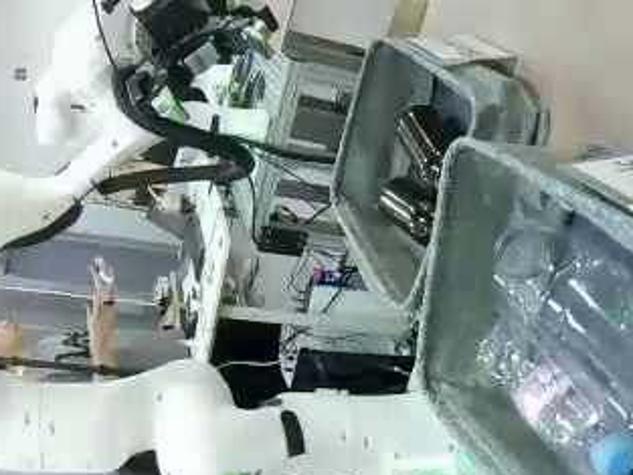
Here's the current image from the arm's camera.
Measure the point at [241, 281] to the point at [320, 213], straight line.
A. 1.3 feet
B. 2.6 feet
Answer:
A. 1.3 feet
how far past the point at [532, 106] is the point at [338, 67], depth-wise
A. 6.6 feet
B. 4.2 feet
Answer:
A. 6.6 feet
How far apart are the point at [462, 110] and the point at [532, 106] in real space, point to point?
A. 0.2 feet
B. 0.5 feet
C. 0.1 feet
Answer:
B. 0.5 feet
